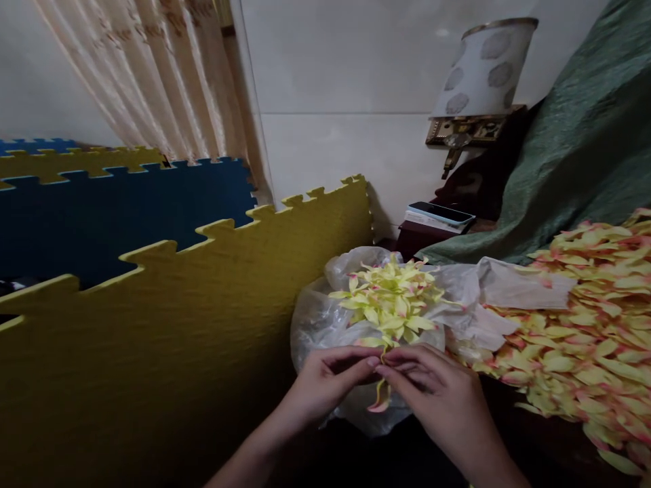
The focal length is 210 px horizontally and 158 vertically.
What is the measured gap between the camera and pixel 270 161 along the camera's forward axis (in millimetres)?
887

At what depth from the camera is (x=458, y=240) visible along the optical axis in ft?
1.54

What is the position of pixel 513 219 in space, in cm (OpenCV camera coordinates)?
(36.0, -6.3, 39.1)

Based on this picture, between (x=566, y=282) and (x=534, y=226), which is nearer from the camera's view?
(x=566, y=282)

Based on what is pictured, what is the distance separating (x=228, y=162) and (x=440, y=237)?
826 millimetres

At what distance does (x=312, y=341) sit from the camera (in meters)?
0.35

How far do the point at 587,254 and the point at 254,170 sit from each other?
3.440ft

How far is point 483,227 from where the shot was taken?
492mm

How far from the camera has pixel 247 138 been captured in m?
0.84

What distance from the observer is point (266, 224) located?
0.35m

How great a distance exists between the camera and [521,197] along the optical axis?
1.206ft

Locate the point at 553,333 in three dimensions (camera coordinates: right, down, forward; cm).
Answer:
(35.7, 18.7, 31.3)

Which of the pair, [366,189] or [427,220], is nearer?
[427,220]

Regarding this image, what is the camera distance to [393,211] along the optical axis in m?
0.70

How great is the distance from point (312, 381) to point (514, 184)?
0.52 meters

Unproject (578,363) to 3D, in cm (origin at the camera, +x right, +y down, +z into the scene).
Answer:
(35.6, 22.2, 27.8)

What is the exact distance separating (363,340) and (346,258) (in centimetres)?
20.9

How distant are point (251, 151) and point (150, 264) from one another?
845 mm

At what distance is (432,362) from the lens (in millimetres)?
196

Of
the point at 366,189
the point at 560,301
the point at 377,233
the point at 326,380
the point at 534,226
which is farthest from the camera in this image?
the point at 377,233

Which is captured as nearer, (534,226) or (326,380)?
(326,380)

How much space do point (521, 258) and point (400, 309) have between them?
318mm

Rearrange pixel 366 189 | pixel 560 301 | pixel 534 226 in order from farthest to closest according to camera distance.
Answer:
pixel 366 189, pixel 534 226, pixel 560 301
